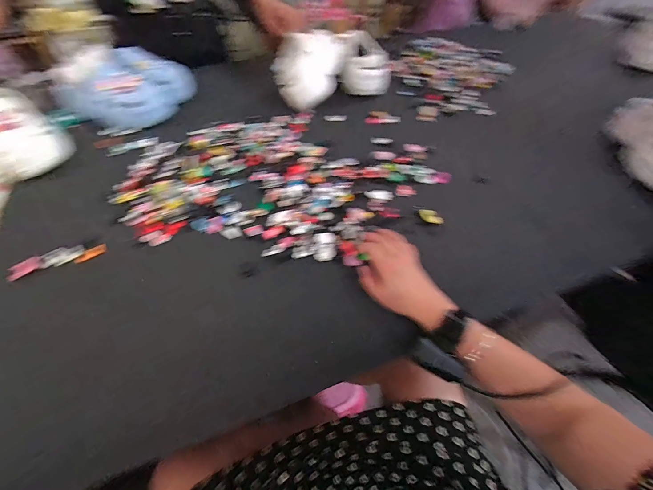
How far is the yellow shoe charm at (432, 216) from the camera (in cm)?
53.7
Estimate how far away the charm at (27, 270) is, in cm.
47.0
